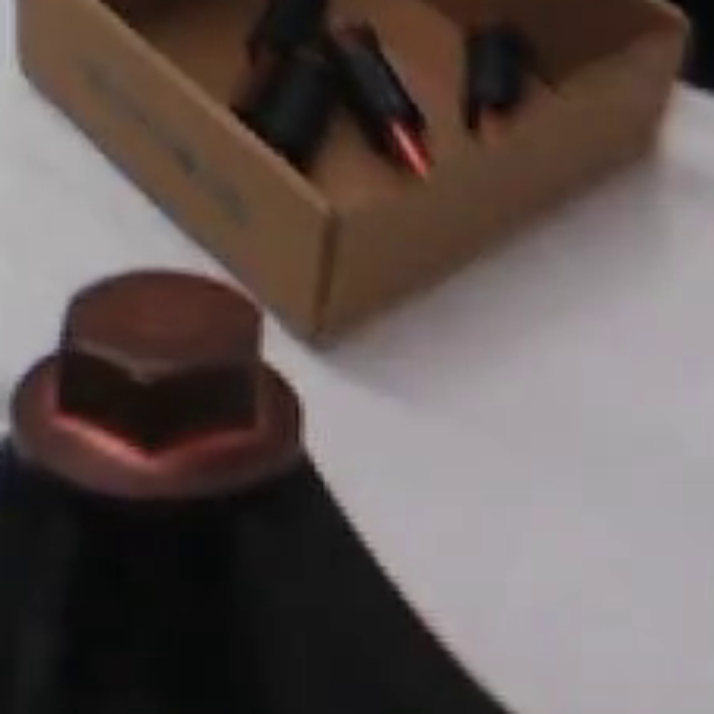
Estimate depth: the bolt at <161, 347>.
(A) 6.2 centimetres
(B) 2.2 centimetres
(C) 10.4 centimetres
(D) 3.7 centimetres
C
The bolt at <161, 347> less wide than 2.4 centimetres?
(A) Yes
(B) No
A
